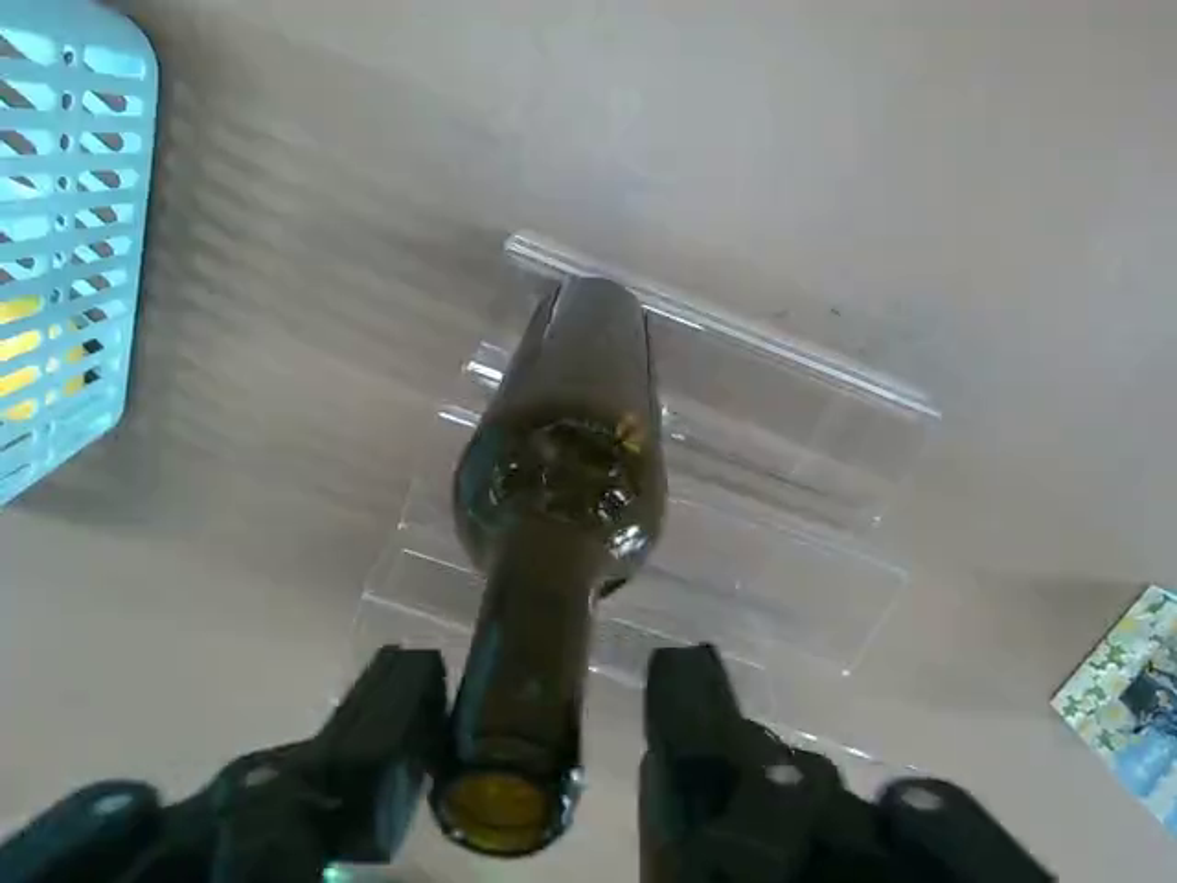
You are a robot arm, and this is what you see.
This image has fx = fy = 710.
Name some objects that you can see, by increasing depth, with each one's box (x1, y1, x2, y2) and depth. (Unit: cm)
1. light blue plastic basket: [0, 0, 158, 506]; 33.2 cm
2. yellow object: [0, 296, 42, 326]; 33.2 cm
3. yellow object: [0, 329, 42, 362]; 34.3 cm
4. yellow object: [0, 366, 40, 397]; 35.7 cm
5. clear acrylic rack: [353, 234, 940, 721]; 48.1 cm

